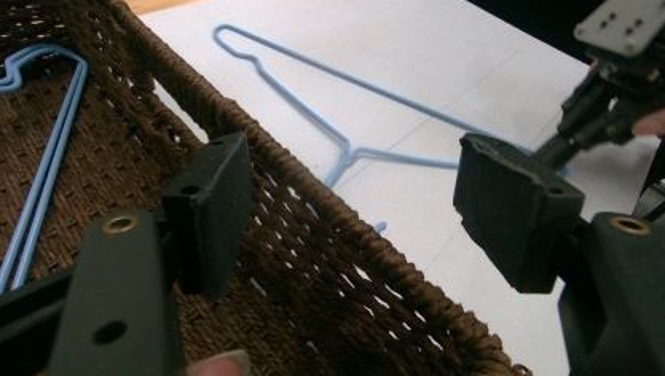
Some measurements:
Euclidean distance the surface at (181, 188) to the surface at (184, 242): 12 mm
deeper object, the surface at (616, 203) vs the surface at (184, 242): the surface at (616, 203)
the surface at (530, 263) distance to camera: 82 mm
